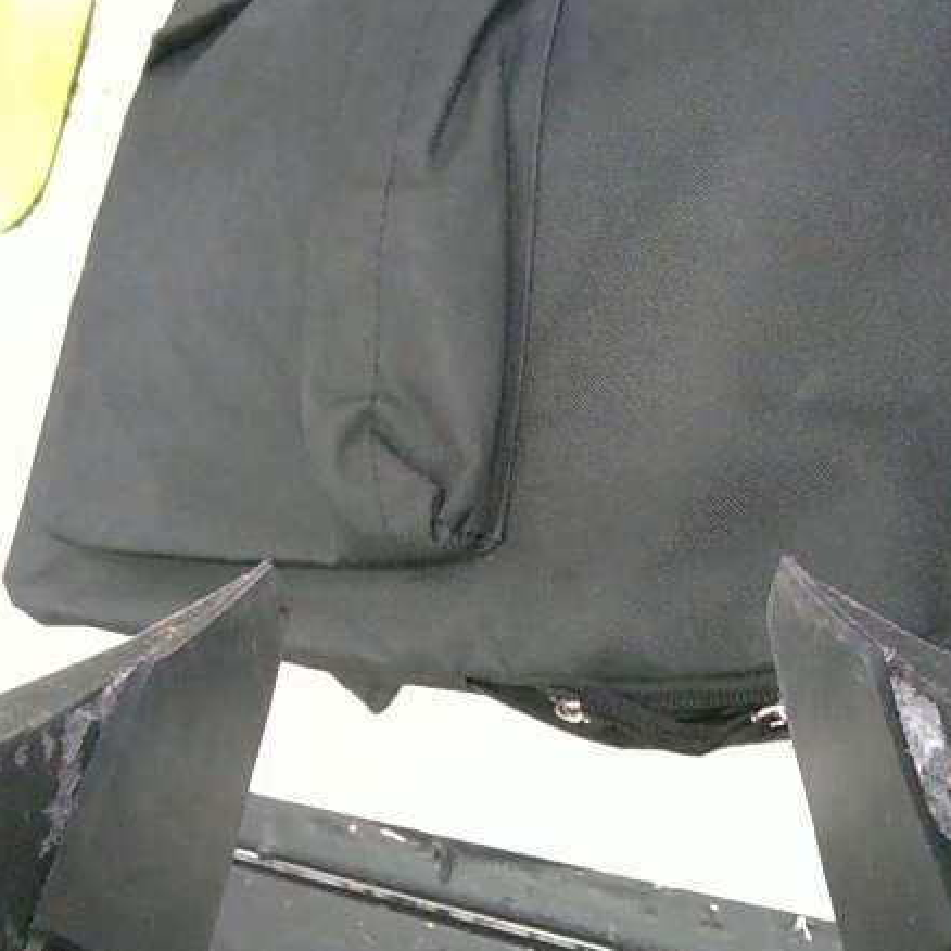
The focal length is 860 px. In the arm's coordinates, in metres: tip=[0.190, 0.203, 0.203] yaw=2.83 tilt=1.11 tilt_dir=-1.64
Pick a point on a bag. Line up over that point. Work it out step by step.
Bag: at (526, 296)
Spot straight below the gripper: (680, 610)
Offset right in the picture ≈ -0.040 m
Offset up in the picture ≈ 0.093 m
Picture right, in the arm's axes = (cos(yaw), sin(yaw)) = (cos(2.83), sin(2.83)) = (-0.952, 0.307)
Picture up, in the arm's axes = (-sin(yaw), cos(yaw)) = (-0.307, -0.952)
Move = offset right × picture right + offset up × picture up = -0.040 × (-0.952, 0.307) + 0.093 × (-0.307, -0.952) = (0.010, -0.101) m
Target = tip + move = (0.190, 0.203) + (0.010, -0.101) = (0.200, 0.102) m
Length of the move = √(0.010² + (-0.101)²) = 0.101 m
Lined up to begin with (within 0.02 m)? 0.101 ≥ 0.02, so no
